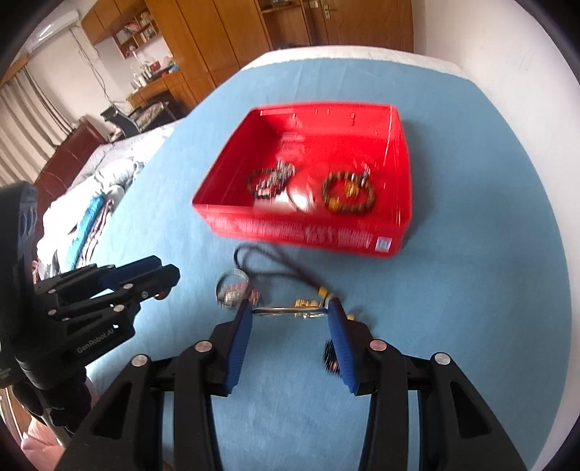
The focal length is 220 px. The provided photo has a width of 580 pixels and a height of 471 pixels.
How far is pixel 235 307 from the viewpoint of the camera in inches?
9.79

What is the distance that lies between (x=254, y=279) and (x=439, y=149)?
36.9 centimetres

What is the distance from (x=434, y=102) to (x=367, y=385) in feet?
1.99

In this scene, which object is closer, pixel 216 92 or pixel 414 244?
pixel 414 244

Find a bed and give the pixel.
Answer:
(97, 188)

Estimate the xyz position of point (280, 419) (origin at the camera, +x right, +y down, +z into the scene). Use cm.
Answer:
(-1.0, 17.5, 17.8)

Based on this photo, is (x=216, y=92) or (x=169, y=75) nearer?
(x=216, y=92)

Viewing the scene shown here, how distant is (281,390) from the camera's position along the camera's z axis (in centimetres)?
19.3

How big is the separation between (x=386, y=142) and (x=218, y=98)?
1.851ft

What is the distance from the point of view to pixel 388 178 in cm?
28.6

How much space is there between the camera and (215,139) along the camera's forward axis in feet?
1.43

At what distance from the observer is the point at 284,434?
16.8cm

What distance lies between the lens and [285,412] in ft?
0.59

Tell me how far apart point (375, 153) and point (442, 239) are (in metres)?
0.17

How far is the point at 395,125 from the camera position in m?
0.27

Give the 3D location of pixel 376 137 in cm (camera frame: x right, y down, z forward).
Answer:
(14.7, -18.9, 32.8)

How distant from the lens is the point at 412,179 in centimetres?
27.8

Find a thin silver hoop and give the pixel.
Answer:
(286, 310)

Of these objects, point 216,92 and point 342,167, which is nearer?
point 342,167
